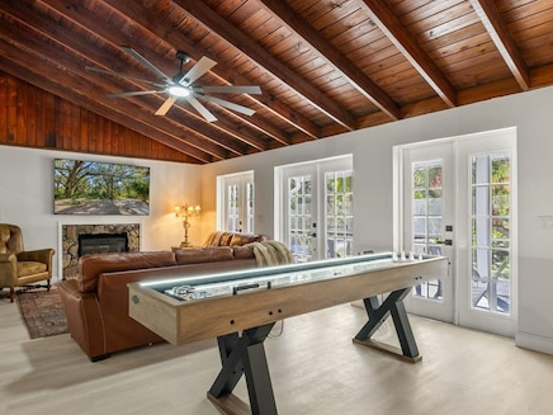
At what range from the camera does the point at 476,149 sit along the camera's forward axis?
3.90m

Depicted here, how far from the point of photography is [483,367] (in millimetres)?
2965

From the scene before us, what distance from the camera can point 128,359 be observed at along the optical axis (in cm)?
290

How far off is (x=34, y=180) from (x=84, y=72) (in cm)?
220

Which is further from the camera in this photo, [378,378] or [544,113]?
[544,113]

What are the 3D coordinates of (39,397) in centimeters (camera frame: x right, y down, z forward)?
(-157, 126, 226)

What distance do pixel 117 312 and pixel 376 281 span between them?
2078 millimetres

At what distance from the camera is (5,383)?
2406 mm

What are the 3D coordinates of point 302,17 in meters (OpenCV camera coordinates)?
(0.22, -1.71, 3.24)

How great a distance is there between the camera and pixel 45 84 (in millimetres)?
5447

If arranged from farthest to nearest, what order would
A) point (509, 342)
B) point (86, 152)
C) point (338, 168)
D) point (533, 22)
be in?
point (86, 152) → point (338, 168) → point (509, 342) → point (533, 22)

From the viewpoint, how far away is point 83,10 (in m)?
3.52

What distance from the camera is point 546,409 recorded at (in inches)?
93.9

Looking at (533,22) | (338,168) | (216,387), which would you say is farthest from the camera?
(338,168)

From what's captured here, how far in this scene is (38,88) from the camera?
18.8 ft

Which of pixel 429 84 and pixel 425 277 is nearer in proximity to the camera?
pixel 425 277

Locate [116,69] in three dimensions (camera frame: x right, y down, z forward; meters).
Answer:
(-2.07, -1.78, 4.44)

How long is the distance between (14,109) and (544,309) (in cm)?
737

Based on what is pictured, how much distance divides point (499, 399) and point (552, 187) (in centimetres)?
189

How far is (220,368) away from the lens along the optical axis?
2.80 m

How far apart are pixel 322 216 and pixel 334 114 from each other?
5.08 ft

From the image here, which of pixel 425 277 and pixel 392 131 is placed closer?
pixel 425 277

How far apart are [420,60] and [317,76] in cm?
116
